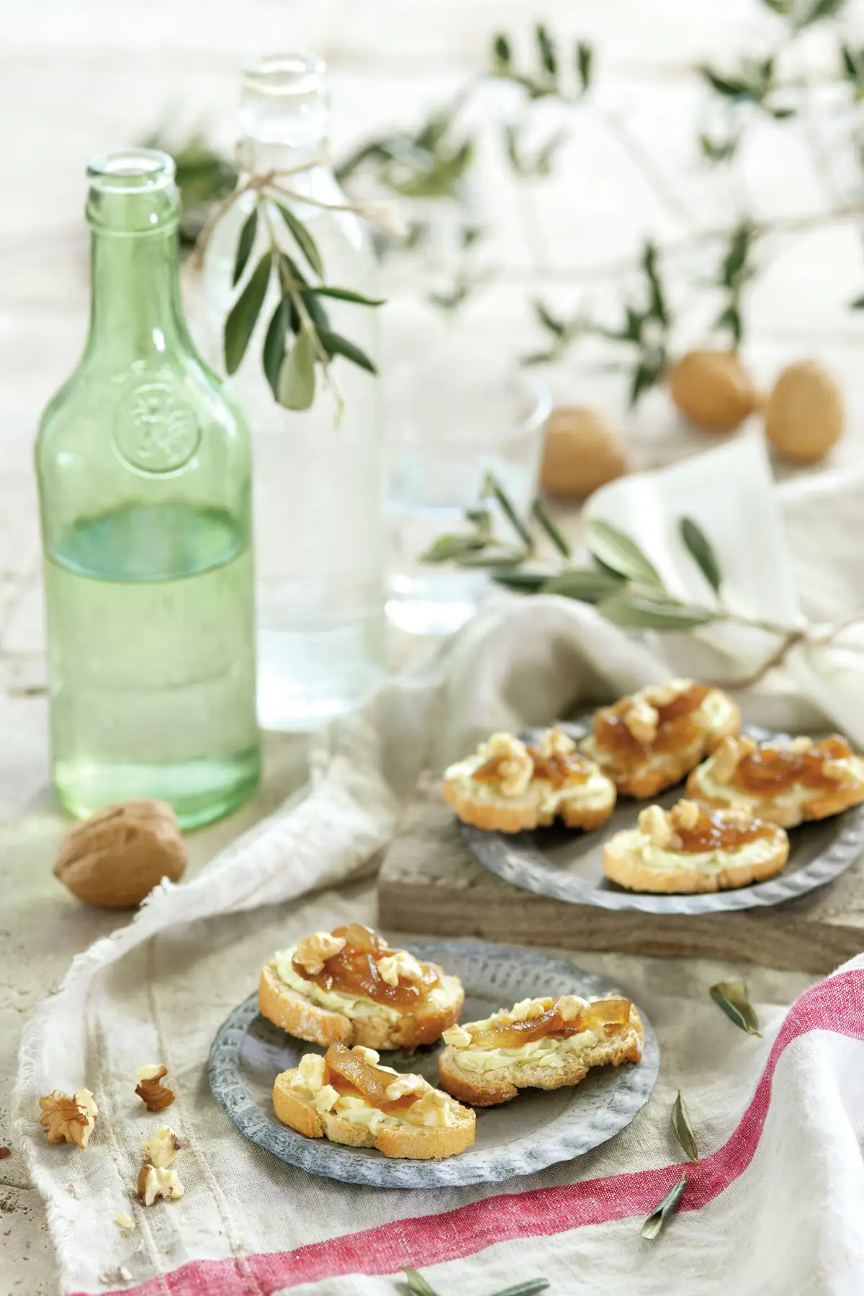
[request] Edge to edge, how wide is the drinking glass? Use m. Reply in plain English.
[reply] That'd be about 0.066 m.
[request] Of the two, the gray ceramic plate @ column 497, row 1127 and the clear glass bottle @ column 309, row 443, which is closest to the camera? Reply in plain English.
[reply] Pretty sure it's the gray ceramic plate.
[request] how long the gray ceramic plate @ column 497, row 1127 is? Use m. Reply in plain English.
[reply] I'd say 0.137 m.
